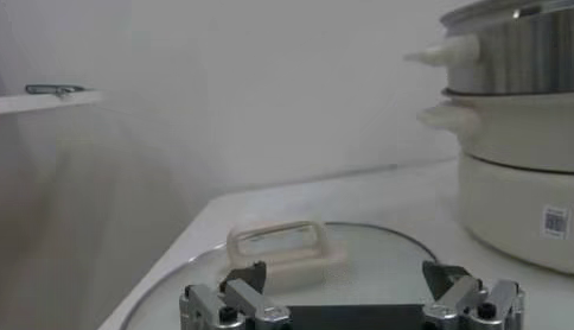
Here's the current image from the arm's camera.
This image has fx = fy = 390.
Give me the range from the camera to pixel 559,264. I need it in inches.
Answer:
10.8 in
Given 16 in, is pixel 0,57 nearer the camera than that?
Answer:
no
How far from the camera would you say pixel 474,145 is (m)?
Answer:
0.332 m
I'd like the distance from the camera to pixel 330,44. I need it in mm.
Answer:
663 mm
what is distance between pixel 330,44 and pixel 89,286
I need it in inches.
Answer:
26.7 in
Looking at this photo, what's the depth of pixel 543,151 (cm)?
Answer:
26.9 cm
